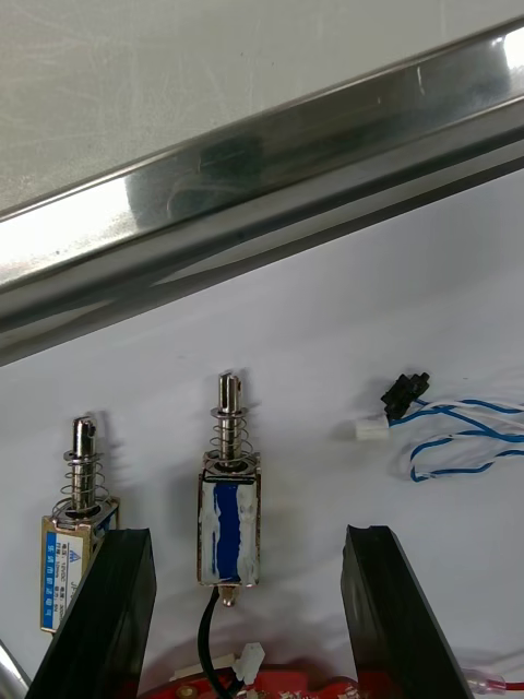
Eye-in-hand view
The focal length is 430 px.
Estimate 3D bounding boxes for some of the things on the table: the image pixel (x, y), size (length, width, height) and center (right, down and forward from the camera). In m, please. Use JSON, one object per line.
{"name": "metal solenoid", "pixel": [79, 521], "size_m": [0.050, 0.016, 0.019], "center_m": [-0.046, 0.043, 0.108]}
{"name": "metal solenoid", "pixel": [229, 483], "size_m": [0.063, 0.015, 0.016], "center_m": [-0.008, 0.039, 0.112]}

